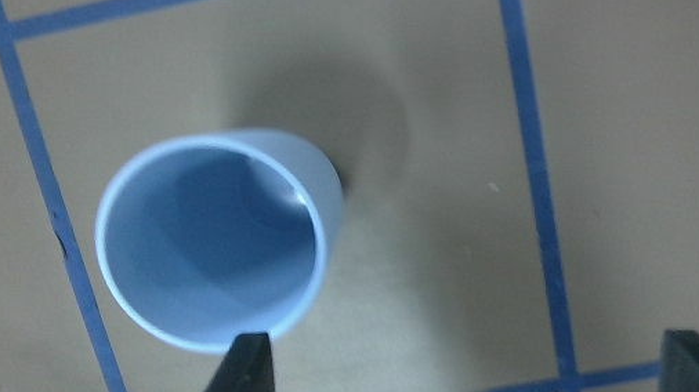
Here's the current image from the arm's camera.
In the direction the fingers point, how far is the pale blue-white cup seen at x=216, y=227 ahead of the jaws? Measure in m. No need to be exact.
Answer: Around 0.14 metres to go.
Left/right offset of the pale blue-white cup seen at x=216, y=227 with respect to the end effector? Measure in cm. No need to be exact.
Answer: From here, 11 centimetres left.
